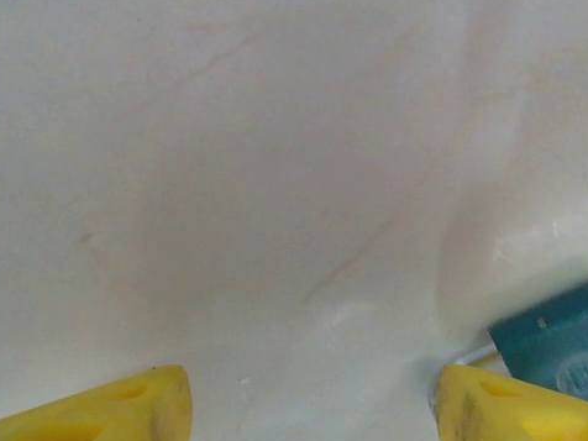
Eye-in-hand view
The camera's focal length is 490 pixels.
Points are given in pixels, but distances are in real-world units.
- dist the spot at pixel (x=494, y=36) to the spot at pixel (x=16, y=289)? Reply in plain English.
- approx 4.1 in
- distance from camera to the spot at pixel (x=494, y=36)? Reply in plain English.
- It's about 3.1 in away.
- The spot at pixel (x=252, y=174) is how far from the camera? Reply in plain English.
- It's about 3.5 in away.
